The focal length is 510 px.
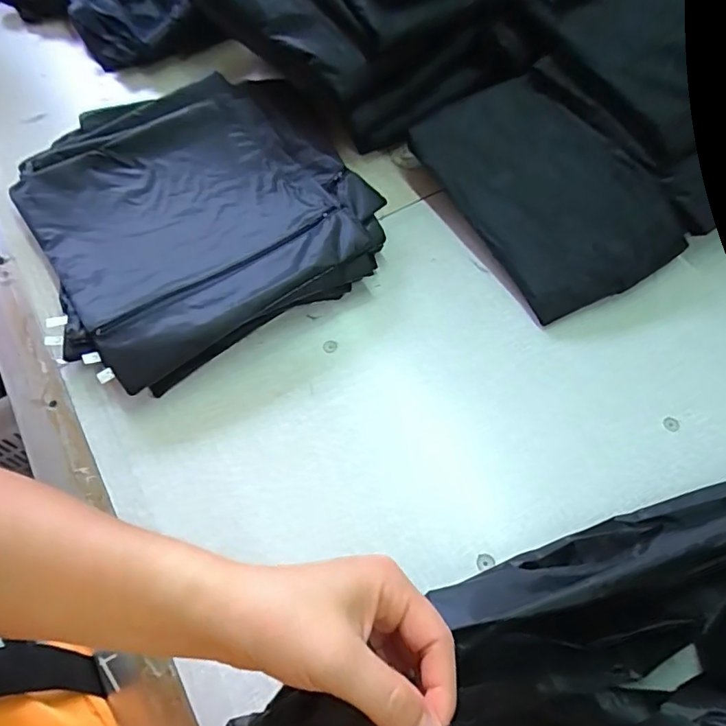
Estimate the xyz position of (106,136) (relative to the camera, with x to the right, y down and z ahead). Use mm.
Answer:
(-309, -273, 618)

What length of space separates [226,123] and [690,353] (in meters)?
0.597

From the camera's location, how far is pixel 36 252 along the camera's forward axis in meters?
0.558

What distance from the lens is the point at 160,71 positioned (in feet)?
2.378

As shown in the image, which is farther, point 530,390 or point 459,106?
point 459,106

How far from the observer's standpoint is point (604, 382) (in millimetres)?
492

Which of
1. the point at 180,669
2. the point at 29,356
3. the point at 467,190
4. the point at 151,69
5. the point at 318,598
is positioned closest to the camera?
the point at 318,598

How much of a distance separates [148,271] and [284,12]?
362 mm

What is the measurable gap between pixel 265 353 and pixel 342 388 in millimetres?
86

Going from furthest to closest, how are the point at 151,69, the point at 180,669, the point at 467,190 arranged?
the point at 151,69, the point at 467,190, the point at 180,669

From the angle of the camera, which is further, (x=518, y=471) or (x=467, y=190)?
(x=467, y=190)

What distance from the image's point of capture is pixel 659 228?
55.9 centimetres

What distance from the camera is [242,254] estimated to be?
1.761 feet

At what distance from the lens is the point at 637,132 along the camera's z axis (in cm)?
57.8

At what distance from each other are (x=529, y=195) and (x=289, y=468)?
40.7 centimetres

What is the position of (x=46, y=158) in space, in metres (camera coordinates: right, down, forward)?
(-0.367, -0.237, 0.595)

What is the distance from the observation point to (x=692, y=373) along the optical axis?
498 millimetres

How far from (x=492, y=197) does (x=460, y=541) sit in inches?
15.00

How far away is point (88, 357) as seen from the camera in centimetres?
46.8

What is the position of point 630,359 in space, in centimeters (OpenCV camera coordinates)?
(26.4, -0.4, 50.5)

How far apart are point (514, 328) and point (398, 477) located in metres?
0.200

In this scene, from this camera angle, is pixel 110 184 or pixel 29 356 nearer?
pixel 29 356

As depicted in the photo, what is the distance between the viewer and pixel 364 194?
0.573m
